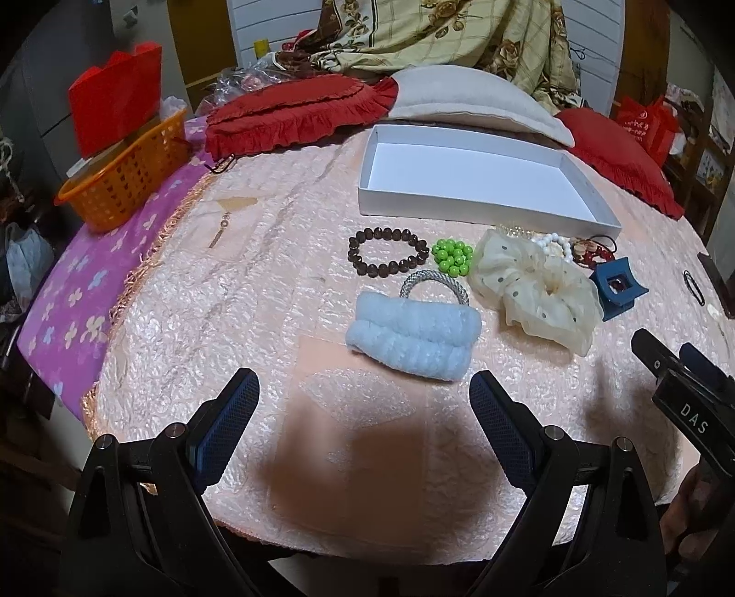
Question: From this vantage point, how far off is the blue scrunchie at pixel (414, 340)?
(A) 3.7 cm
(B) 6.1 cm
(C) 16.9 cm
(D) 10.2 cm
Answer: C

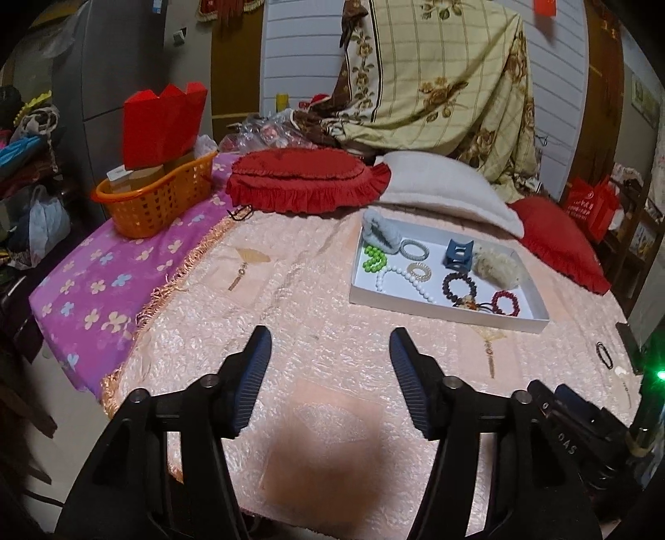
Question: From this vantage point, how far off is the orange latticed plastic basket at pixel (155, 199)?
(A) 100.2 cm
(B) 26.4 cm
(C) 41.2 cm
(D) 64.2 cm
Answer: C

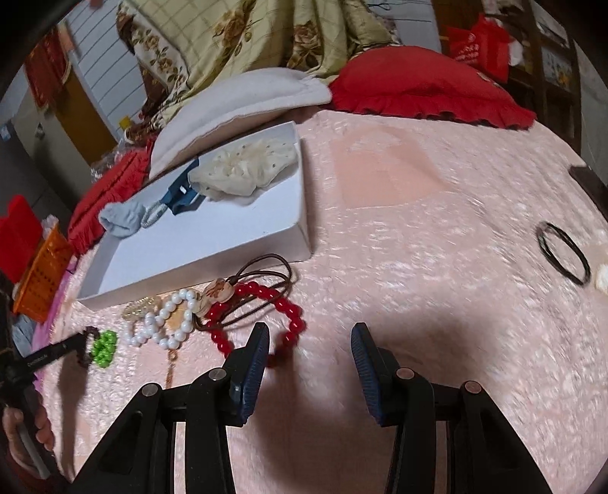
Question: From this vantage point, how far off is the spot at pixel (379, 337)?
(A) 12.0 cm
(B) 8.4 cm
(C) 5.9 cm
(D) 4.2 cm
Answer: A

